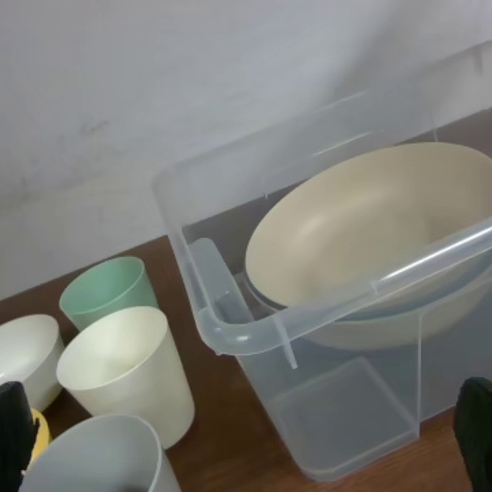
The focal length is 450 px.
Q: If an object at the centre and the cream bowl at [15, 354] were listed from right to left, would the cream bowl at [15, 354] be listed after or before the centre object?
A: after
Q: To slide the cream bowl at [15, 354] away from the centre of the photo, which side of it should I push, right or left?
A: right
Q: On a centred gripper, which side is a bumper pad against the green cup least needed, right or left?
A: right
